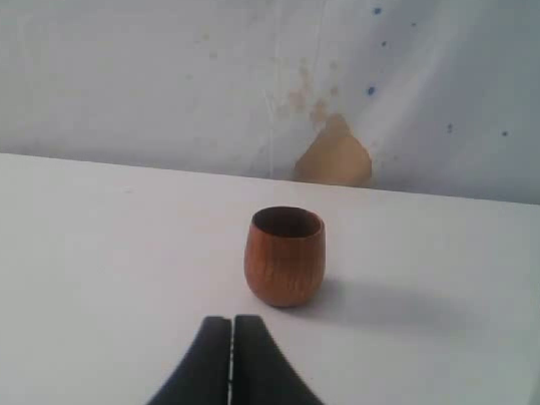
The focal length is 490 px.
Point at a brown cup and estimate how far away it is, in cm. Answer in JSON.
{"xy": [284, 263], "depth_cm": 42.6}
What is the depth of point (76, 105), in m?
0.778
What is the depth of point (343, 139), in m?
0.735
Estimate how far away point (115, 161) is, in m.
0.812
